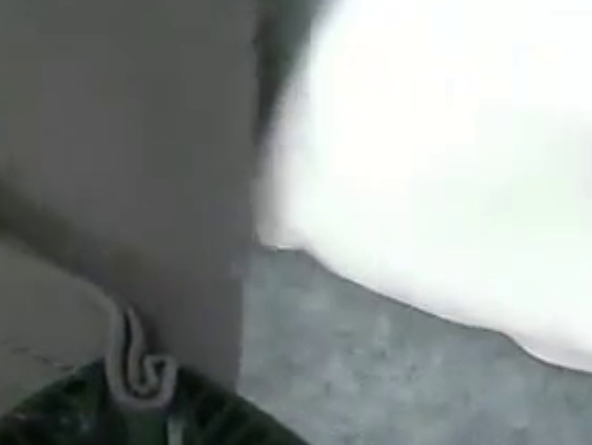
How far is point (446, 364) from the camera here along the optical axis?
0.199m

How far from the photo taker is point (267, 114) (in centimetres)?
16.8

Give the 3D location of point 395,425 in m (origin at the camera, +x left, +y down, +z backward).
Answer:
(-0.021, 0.042, -0.201)

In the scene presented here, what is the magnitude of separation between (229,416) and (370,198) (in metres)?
0.054

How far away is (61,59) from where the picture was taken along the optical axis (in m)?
0.162

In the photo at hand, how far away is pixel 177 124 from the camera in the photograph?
0.539 feet

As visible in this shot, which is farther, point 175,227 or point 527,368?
point 527,368

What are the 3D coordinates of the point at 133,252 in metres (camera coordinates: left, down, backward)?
(0.029, 0.005, -0.168)

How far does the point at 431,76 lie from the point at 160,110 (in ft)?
0.149

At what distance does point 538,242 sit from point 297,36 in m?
0.055

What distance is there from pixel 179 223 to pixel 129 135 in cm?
1.8

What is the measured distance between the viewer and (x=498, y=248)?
16.8cm

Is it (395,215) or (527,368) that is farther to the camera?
(527,368)

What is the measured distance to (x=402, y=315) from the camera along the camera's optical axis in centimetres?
19.4

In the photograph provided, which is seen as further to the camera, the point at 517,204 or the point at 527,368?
the point at 527,368

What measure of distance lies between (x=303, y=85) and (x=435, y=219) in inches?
1.25

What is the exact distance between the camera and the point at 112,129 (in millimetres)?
164

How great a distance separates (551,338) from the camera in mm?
177

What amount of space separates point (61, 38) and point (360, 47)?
0.050 m

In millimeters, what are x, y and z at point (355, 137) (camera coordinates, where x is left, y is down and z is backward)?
(-10, -14, -161)

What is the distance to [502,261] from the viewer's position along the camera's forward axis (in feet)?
0.552
